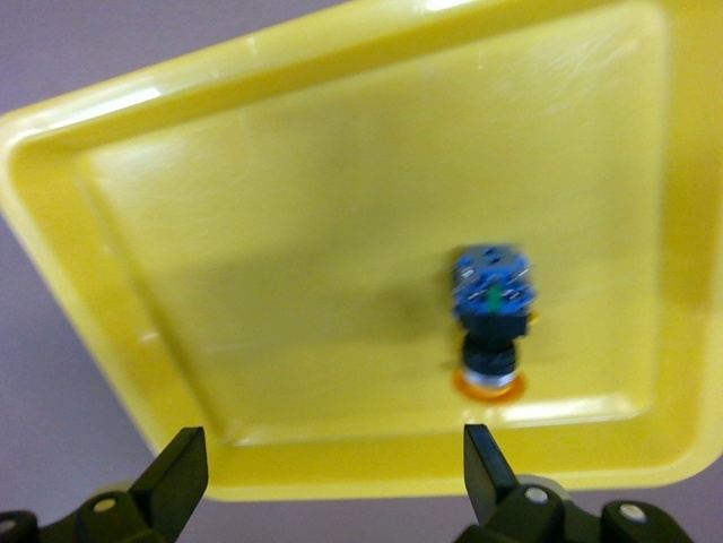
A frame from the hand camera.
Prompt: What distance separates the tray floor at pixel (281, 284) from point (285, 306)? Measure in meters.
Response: 0.014 meters.

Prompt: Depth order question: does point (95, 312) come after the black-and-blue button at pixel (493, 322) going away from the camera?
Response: Yes.

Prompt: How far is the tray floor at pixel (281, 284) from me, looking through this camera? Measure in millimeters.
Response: 246 millimeters.

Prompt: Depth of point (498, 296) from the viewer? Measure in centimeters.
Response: 20.0 centimeters.

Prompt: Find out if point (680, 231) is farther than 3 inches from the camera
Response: Yes.

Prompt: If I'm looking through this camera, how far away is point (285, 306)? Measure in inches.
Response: 9.9 inches.

